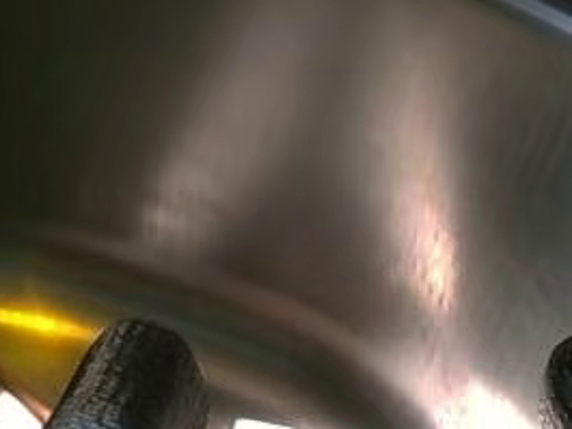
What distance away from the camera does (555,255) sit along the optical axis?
265mm

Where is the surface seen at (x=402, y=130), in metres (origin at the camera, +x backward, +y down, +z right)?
(-0.310, -0.029, 0.041)

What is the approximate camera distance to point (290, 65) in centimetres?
32.7

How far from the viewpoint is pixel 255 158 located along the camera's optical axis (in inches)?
13.92

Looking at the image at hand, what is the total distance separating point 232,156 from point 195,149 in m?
0.02

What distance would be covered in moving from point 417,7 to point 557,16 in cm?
4.8

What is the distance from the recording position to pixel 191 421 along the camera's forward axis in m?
0.09

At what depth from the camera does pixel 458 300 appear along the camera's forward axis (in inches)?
12.04

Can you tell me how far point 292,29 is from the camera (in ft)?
1.05

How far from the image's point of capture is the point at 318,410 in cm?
35.7

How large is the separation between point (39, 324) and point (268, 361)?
0.11 metres

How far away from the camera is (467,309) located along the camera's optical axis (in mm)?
303

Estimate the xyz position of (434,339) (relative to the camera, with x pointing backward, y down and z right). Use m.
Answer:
(-0.319, 0.046, 0.055)

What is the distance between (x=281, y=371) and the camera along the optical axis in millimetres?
367

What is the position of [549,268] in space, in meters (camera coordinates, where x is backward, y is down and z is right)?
(-0.267, 0.017, 0.081)

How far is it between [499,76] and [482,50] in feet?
0.03
